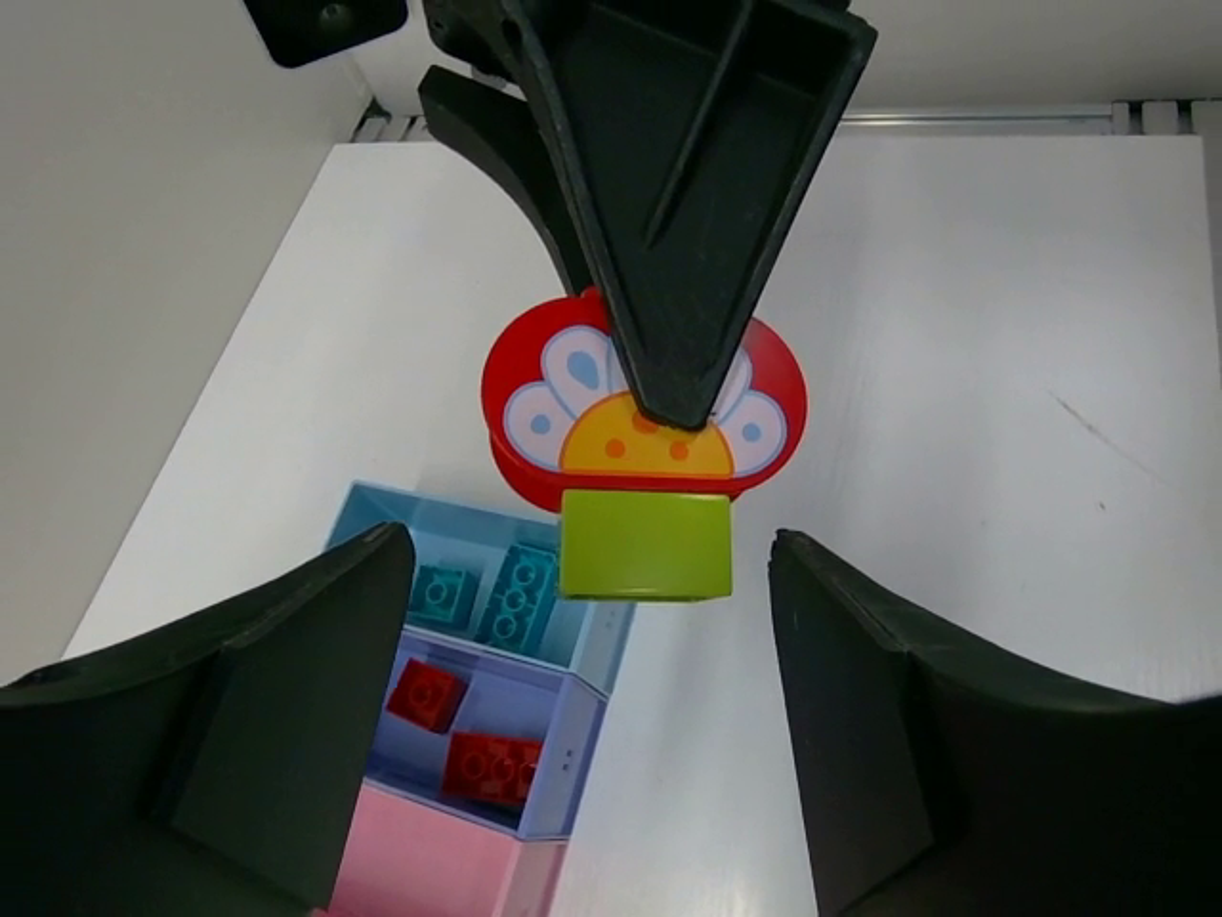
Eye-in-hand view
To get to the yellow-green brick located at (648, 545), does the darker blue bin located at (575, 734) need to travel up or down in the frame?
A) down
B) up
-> B) up
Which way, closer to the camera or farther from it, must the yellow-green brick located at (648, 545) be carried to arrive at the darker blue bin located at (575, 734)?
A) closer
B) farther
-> B) farther
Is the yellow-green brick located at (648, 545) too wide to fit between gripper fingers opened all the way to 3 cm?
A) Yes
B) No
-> B) No
